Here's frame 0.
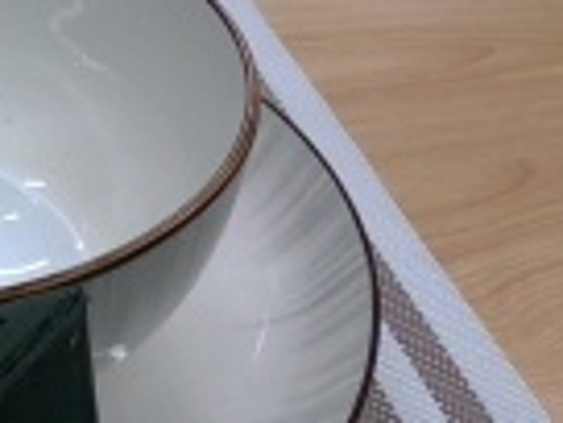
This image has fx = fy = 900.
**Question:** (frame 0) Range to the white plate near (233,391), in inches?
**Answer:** 7.8 inches

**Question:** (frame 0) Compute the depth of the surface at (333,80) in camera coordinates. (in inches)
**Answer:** 12.1 inches

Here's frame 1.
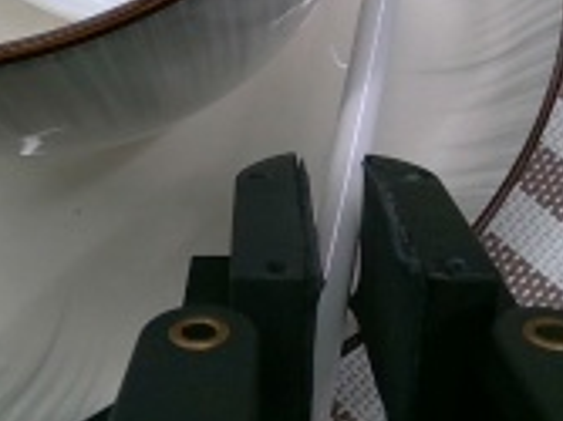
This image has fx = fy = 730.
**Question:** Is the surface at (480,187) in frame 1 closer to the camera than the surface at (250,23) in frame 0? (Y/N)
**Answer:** Y

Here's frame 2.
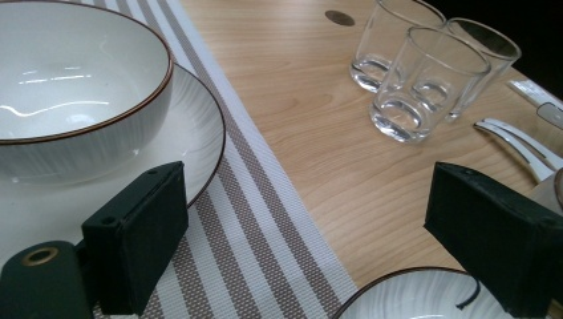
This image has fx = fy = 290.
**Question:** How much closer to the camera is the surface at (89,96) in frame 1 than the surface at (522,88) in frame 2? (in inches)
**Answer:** 12.6 inches

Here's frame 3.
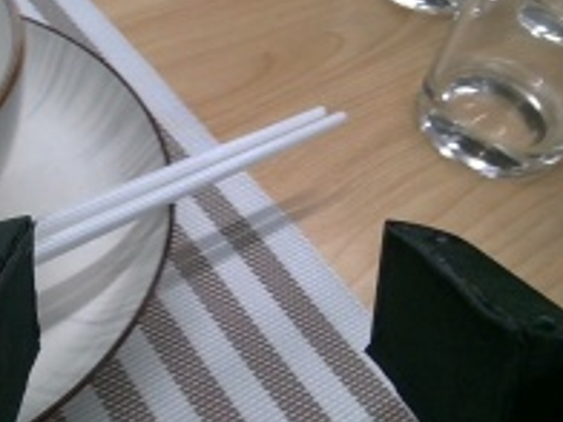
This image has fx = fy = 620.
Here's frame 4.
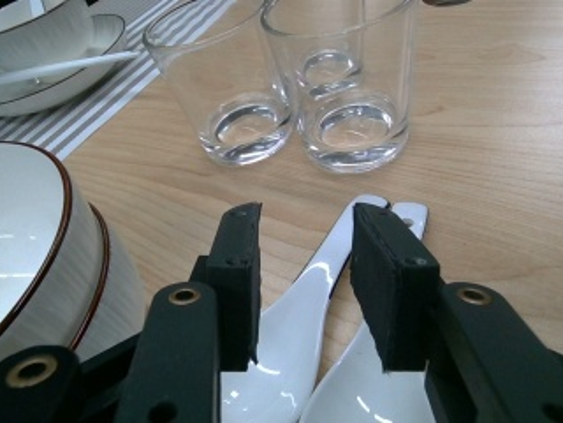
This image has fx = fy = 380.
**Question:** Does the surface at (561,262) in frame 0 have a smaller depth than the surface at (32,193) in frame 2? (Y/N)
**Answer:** N

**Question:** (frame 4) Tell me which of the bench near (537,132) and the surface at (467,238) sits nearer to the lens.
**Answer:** the surface at (467,238)

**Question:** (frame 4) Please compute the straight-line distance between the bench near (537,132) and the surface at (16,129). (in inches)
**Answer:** 17.0 inches

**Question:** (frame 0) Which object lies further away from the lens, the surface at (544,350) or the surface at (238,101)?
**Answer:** the surface at (544,350)

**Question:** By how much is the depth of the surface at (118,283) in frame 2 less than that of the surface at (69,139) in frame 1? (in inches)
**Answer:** 1.6 inches

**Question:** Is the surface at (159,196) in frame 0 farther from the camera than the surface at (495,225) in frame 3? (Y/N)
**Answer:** N

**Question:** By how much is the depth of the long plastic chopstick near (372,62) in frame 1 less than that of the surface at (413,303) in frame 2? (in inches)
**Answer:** 1.9 inches

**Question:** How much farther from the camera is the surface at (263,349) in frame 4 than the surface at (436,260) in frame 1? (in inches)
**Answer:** 3.0 inches

